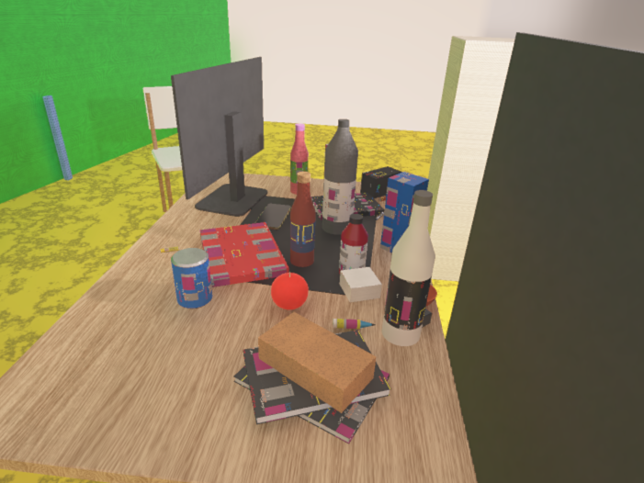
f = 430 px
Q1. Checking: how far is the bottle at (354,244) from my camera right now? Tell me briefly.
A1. 97.0 cm, roughly.

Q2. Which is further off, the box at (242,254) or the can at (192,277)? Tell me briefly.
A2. Looks like the box.

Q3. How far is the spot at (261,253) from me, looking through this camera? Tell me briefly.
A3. The depth is 105.9 cm.

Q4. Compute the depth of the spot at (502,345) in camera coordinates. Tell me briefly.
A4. 122.2 cm or so.

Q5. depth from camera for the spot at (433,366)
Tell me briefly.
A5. 78.0 cm or so.

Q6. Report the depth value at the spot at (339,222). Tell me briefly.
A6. About 119.3 cm from the camera.

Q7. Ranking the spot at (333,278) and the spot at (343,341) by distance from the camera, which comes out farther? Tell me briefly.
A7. It would be the spot at (333,278).

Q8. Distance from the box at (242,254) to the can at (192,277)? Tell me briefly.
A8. They're about 20.7 cm apart.

